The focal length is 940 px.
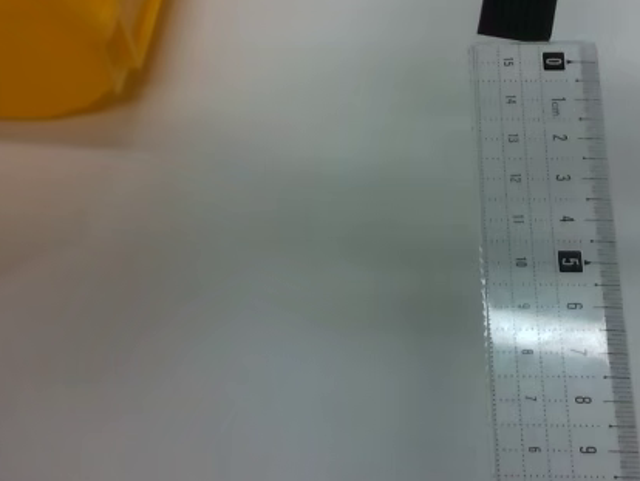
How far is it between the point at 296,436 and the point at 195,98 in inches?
6.09

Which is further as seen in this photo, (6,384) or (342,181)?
(342,181)

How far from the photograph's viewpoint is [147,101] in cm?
38.2

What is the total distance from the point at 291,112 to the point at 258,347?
10.7cm

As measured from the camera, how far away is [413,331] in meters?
0.309

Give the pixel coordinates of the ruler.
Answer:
(560,325)

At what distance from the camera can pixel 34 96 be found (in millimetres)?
360

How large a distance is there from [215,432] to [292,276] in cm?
6.2

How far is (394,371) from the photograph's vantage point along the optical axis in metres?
0.300

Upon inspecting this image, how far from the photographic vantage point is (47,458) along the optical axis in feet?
0.956

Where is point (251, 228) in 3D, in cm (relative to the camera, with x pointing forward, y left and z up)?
(33.9, 2.5, 0.4)

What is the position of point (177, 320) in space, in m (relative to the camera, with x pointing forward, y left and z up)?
(0.318, 0.048, -0.027)

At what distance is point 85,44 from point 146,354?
0.110 meters

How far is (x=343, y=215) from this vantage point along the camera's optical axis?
1.114 feet

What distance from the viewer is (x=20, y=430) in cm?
29.8

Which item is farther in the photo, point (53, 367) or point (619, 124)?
point (619, 124)

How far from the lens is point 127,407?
300 mm

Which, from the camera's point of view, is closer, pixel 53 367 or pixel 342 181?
pixel 53 367
